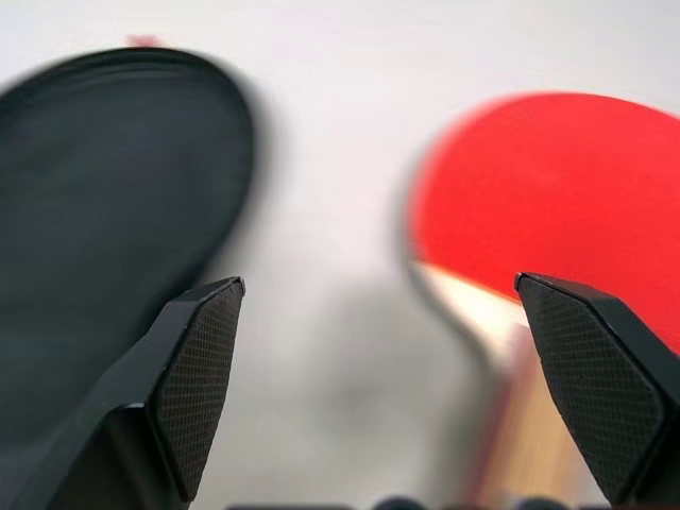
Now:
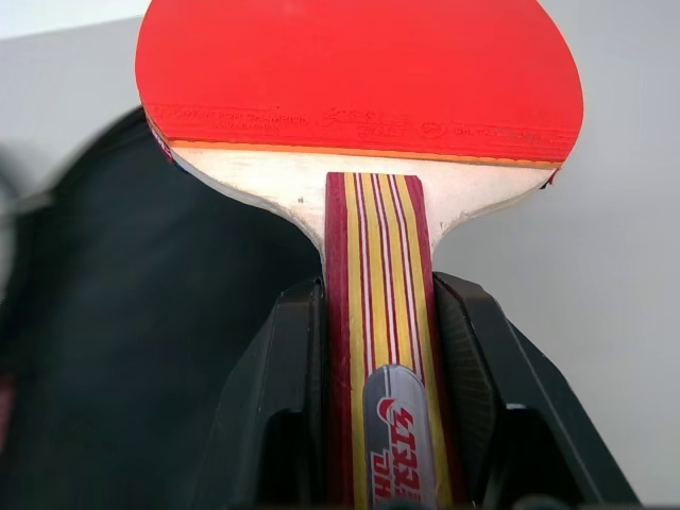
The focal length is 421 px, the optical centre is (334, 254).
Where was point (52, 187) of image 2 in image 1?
out of view
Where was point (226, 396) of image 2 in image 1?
on the gripper
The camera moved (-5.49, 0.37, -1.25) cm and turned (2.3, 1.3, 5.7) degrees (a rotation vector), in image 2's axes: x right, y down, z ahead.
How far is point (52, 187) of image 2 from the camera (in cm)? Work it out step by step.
Match in image 1: out of view, so can't triangulate
Depth by eye ~ 23.6 cm
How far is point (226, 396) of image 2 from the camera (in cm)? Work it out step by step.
Match in image 1: it moves with the camera, so can't triangulate
Depth by eye ~ 6.2 cm
